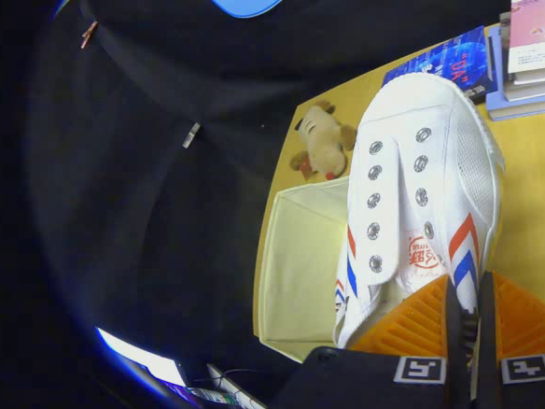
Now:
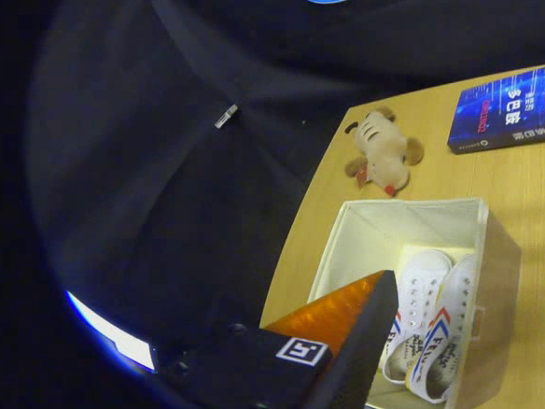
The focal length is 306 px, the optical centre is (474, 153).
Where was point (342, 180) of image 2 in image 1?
[292, 175]
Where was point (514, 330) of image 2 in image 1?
hidden
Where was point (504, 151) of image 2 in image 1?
hidden
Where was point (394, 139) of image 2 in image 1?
[329, 129]
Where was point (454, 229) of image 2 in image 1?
hidden
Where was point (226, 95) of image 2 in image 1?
[187, 116]
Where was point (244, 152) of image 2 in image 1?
[213, 164]
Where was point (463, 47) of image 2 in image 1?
[383, 31]
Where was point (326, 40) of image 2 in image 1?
[260, 48]
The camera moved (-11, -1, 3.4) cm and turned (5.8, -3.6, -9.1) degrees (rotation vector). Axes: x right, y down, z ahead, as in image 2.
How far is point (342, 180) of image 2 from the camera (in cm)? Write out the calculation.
Match in image 1: (292, 175)
Lens distortion: too large to triangulate
Estimated depth ≈ 66.9 cm
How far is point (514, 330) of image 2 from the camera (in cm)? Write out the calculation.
Match in image 1: hidden, so can't triangulate
Estimated depth ≈ 33.8 cm
